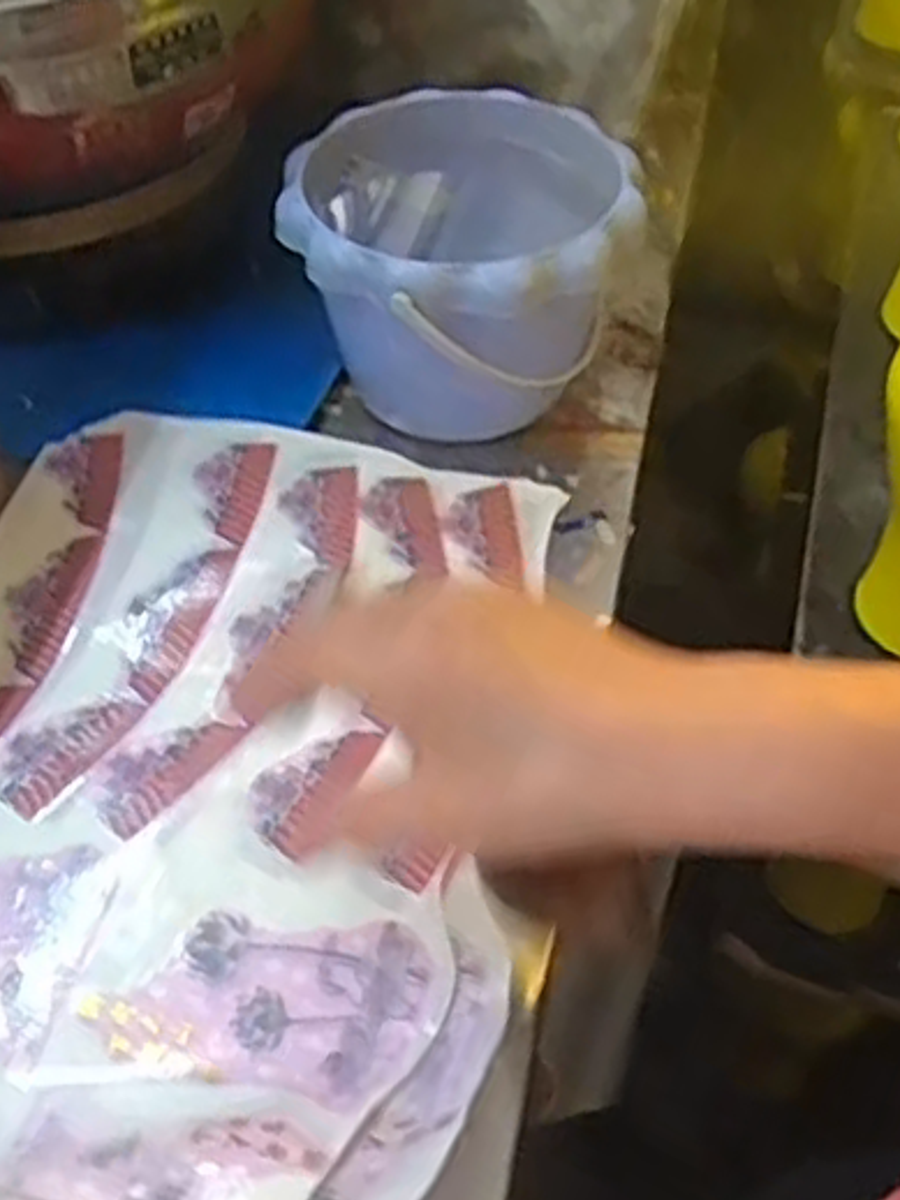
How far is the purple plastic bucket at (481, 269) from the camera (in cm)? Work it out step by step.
Edge pixels: (274, 223), (642, 223)
Actual span ≈ 17.4 cm
Span in the image = 642 − 274 = 368 px
Focal length ≈ 1330 px
Distance = focal length × actual span / span in the image = 1330 × 17.4 / 368 = 62.9 cm
